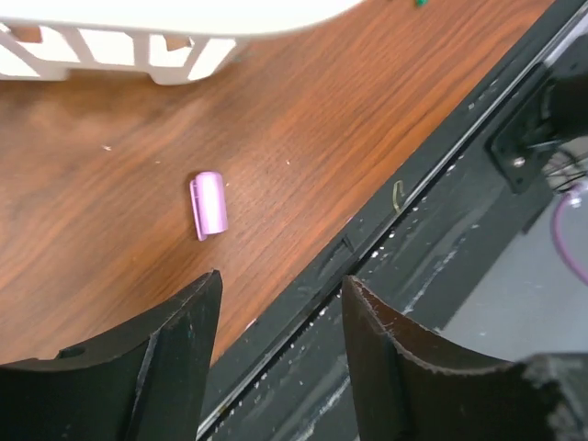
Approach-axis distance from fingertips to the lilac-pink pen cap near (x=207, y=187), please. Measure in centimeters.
Approx. 9.0 centimeters.

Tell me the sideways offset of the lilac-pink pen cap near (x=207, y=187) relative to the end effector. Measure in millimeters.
Close to 51 millimeters to the left.

